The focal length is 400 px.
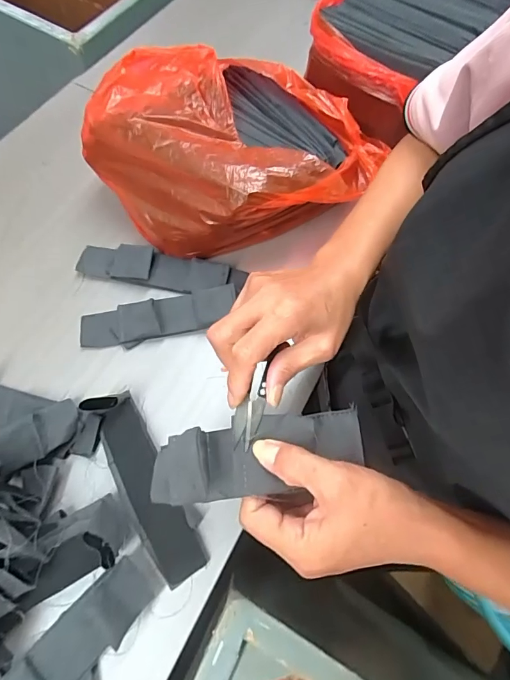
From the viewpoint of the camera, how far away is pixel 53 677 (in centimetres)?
41.0

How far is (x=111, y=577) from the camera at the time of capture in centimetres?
41.7

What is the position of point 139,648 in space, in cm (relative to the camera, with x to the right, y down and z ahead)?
(-10.5, 27.7, 43.7)

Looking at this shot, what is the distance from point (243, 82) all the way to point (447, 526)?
52.2 cm

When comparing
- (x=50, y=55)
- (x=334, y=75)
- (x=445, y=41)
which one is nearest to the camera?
(x=445, y=41)

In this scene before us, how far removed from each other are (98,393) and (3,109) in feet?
4.55

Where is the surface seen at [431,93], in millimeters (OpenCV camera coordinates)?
(144, -201, 285)

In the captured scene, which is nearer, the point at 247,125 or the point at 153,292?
the point at 247,125

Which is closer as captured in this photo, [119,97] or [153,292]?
[119,97]

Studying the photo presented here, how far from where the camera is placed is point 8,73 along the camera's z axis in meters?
1.10

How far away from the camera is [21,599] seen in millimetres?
406

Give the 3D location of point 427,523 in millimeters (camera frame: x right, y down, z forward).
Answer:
(97, 98, 240)

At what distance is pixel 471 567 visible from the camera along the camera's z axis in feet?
0.79

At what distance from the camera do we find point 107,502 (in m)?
0.43

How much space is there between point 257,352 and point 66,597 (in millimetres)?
345

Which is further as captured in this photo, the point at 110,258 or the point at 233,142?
the point at 110,258

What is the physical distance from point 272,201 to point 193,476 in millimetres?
282

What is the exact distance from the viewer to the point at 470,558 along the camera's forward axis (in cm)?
24.0

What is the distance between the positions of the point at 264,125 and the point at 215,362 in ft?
0.99

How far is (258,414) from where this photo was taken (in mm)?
269

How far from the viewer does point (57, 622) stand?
1.372 feet

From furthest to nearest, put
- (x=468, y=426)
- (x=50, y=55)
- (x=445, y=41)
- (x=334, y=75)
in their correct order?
(x=50, y=55) → (x=334, y=75) → (x=445, y=41) → (x=468, y=426)

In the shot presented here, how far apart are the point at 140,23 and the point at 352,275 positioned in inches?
29.43
